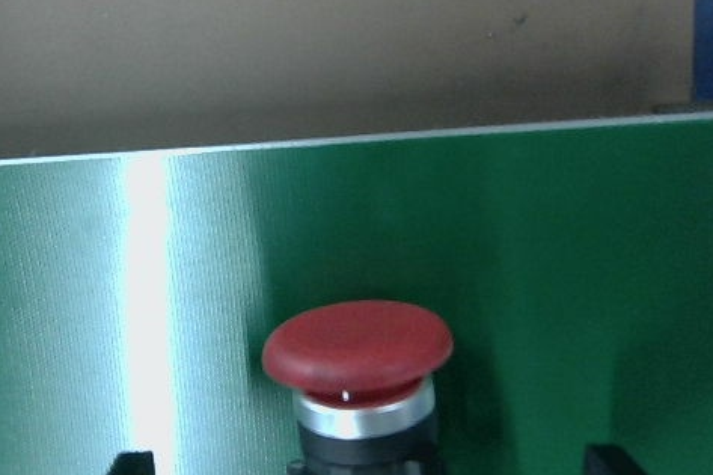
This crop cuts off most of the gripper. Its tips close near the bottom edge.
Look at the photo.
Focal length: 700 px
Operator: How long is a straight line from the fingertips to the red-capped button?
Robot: 3.3 cm
